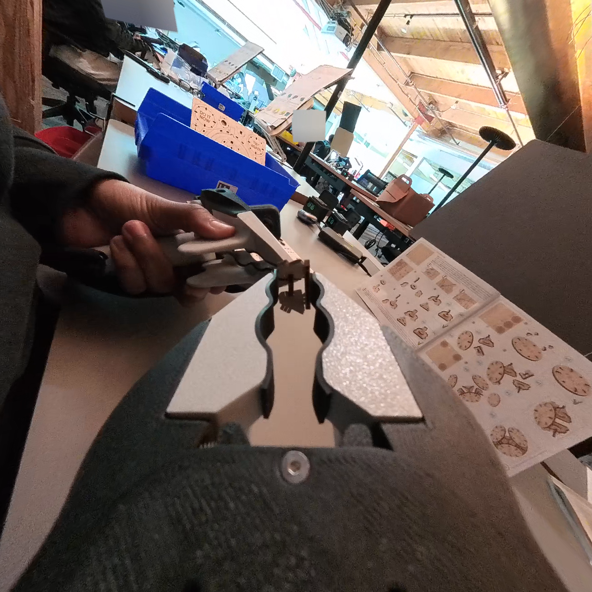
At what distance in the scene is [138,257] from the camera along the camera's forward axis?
0.181 metres

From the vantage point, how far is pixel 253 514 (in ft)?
0.143

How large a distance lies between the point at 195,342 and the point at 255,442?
5.44 inches

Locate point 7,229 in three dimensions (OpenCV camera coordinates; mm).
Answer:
(-158, -36, 136)

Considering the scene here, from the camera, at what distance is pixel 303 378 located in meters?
0.260

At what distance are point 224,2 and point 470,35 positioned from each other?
156.24 inches

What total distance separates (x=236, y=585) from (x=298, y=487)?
0.051 ft

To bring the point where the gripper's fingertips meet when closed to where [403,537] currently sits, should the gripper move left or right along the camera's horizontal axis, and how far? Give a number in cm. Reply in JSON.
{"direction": "right", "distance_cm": 1.8}

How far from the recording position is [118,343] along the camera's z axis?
0.188 m

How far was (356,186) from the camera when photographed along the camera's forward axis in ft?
7.963

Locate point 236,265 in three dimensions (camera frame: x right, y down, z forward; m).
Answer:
(-0.048, -0.025, 0.201)

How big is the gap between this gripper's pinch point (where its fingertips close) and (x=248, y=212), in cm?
6.3

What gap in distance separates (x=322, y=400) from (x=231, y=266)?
147 millimetres

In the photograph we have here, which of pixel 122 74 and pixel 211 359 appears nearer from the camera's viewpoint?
pixel 211 359

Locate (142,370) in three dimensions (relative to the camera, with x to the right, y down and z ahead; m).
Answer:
(-0.113, 0.055, 0.183)

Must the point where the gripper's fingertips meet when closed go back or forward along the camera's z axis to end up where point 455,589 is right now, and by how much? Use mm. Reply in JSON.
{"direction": "back", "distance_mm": 116}

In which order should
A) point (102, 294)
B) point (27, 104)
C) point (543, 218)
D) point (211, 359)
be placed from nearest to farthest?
point (211, 359)
point (102, 294)
point (543, 218)
point (27, 104)

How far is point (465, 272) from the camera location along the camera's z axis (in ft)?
1.390

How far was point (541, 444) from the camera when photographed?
305 mm

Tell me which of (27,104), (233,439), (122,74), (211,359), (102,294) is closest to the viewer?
(233,439)

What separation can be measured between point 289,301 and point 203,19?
637.4cm

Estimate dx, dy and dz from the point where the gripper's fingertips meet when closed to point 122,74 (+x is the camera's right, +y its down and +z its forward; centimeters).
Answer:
(-57.9, -72.4, 67.6)

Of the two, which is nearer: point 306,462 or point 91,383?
point 306,462

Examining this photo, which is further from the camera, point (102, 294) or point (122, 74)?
point (122, 74)

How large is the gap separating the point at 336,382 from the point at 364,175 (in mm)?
3710

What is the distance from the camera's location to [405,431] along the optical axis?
0.060 meters

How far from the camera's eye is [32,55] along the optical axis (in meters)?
1.157
